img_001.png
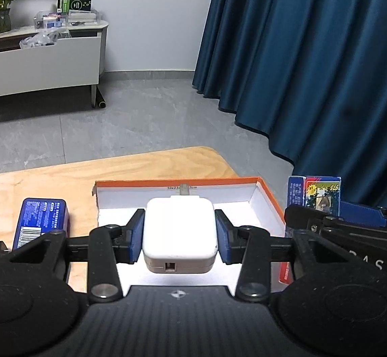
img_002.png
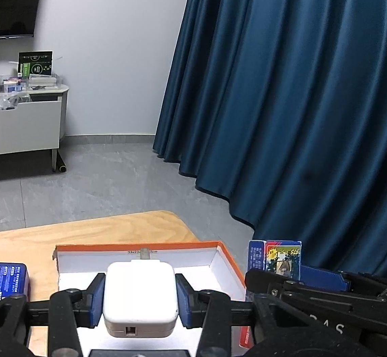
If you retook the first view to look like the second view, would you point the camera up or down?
up
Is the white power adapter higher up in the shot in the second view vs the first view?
no
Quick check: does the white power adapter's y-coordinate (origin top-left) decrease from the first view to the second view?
no
